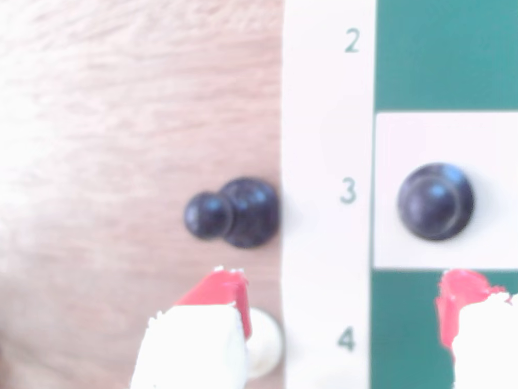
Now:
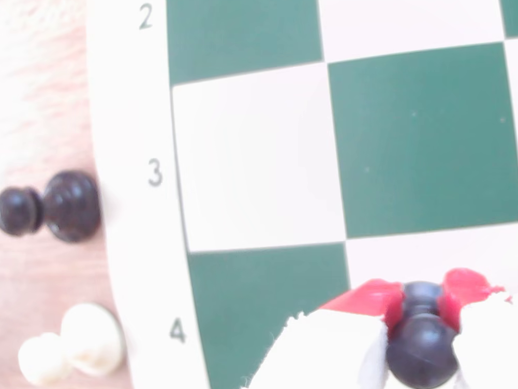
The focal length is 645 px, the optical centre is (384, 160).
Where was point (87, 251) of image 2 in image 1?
[257, 258]
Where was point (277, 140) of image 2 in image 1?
[474, 175]
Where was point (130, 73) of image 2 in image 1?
[329, 94]
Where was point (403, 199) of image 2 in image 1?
out of view
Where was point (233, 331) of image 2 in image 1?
[406, 340]
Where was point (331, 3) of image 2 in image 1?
out of view
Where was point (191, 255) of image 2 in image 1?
[374, 270]
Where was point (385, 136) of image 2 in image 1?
out of view
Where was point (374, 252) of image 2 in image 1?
out of view
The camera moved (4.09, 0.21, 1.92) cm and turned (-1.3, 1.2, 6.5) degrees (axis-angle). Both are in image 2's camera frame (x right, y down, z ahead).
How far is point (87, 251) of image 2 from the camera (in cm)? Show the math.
In image 1: (257, 258)
Lens distortion: too large to triangulate
Depth by eye ~ 14.3 cm
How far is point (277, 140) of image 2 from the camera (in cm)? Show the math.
In image 1: (474, 175)
Lens distortion: small
Corrected for the turn = (474, 175) rotated by (1.3, -1.2, -6.5) degrees = (461, 151)
Disparity in x = 461 - 277 = 184 px
Pixels from centre = 461 - 384 = 77 px
Depth = (focal length * move right - pixels from centre * move ahead) / disparity = (645 * 4.09 - 77 * 1.92) / 184 = (2638.05 - 147.84) / 184 = 2490.21 / 184 = 13.5 cm
